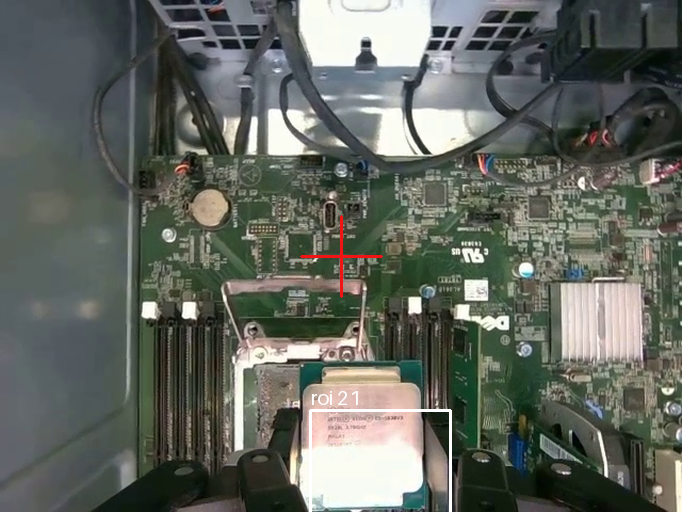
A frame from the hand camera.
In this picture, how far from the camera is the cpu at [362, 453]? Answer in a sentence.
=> From the lens, the cpu at [362, 453] is about 14.9 cm away.
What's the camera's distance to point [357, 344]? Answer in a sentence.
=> Seen from the camera, point [357, 344] lies at a depth of 22.4 cm.
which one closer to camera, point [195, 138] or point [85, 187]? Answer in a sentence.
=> Of the two, point [195, 138] and point [85, 187], the one nearest the camera is point [85, 187].
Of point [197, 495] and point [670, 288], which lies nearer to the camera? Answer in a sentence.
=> Of point [197, 495] and point [670, 288], the lower depth value goes to point [197, 495].
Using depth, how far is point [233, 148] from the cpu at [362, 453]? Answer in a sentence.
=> The actual distance between point [233, 148] and the cpu at [362, 453] is close to 17.8 cm.
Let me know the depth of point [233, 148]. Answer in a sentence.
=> From the viewpoint of this photo, point [233, 148] is 24.4 cm away.
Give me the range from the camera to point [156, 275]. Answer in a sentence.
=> Point [156, 275] appears at a camera distance of 23.2 cm.
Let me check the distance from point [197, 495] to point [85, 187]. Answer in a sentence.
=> Taking depth into account, point [197, 495] and point [85, 187] are 14.6 cm apart.
